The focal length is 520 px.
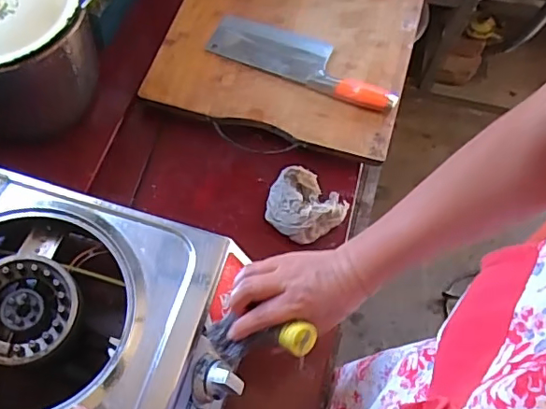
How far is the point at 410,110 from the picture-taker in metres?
1.542

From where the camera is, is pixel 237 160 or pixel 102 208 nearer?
pixel 102 208

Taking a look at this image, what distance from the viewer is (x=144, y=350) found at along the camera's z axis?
0.508m

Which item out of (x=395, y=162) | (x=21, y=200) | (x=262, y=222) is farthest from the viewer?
(x=395, y=162)

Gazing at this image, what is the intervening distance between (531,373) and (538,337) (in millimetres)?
29

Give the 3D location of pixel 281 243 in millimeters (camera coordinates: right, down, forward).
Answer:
(11, 53, 703)

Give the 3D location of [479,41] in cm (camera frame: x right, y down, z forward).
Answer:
(55.1, -43.5, 151.2)

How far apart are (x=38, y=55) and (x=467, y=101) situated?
49.66 inches

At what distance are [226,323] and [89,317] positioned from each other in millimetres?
217

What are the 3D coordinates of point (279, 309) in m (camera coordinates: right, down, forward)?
(0.005, 0.099, 0.482)

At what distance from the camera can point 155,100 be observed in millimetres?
748

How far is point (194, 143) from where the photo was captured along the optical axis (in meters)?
0.747

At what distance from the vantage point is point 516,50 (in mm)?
1583

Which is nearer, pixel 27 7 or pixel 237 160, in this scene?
pixel 27 7

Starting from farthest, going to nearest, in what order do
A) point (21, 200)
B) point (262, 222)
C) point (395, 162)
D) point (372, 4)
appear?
point (395, 162) → point (372, 4) → point (262, 222) → point (21, 200)

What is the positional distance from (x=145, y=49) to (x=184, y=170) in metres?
0.376

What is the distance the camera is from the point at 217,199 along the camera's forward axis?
0.726 meters

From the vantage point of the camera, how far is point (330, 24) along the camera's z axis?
2.750 feet

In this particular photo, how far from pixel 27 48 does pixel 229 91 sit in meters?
0.281

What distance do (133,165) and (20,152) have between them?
176 mm

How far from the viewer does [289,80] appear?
30.69 inches

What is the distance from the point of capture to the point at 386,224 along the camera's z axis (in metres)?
0.496

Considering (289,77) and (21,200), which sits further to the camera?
(289,77)
